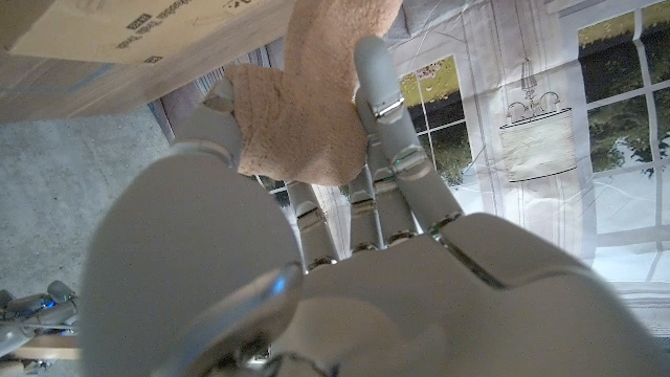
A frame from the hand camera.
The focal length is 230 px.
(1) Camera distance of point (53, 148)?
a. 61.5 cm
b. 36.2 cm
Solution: a. 61.5 cm
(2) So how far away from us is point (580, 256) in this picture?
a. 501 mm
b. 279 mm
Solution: a. 501 mm
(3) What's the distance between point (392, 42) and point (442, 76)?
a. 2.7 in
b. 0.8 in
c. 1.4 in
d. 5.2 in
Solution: d. 5.2 in
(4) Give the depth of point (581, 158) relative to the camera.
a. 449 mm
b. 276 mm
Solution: a. 449 mm
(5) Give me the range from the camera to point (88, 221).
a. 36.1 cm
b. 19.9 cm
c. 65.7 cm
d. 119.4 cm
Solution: c. 65.7 cm
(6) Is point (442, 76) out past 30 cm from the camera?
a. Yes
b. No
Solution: a. Yes
